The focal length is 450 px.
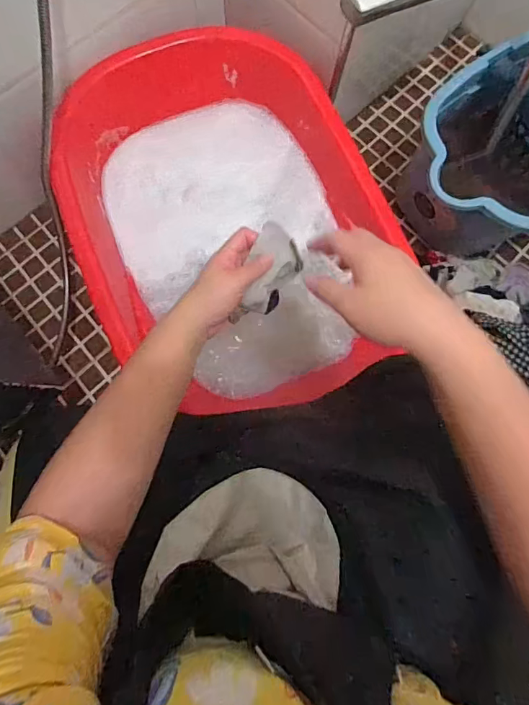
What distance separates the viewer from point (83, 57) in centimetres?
63.4

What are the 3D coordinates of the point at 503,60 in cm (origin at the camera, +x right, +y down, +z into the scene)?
(39.0, -47.7, 64.4)

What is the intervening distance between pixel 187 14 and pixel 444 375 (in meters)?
0.81

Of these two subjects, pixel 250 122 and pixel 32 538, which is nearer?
pixel 32 538

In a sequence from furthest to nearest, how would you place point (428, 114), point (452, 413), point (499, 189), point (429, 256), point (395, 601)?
point (429, 256)
point (499, 189)
point (428, 114)
point (395, 601)
point (452, 413)

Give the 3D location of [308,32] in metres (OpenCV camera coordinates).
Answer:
(0.080, -0.581, 0.691)

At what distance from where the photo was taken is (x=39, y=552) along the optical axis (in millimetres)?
336

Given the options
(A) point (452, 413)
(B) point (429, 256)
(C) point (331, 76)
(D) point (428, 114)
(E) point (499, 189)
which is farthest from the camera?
(B) point (429, 256)

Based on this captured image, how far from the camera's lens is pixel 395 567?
459mm

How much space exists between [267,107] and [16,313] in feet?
2.15

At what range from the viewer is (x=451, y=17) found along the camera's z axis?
95.1 centimetres

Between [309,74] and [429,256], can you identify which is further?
[429,256]

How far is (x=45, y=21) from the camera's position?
44.6 centimetres

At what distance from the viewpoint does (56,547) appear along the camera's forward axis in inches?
13.39

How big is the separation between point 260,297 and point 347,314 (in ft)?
0.51

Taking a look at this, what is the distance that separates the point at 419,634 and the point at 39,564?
304mm

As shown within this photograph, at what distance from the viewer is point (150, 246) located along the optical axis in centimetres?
76.0

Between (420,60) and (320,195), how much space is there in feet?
1.74

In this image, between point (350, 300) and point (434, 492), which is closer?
point (350, 300)

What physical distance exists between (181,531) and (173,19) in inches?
32.27

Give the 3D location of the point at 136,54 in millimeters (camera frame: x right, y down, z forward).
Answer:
(-235, -545, 693)

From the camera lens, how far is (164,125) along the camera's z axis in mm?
773

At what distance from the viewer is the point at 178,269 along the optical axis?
77.1 cm
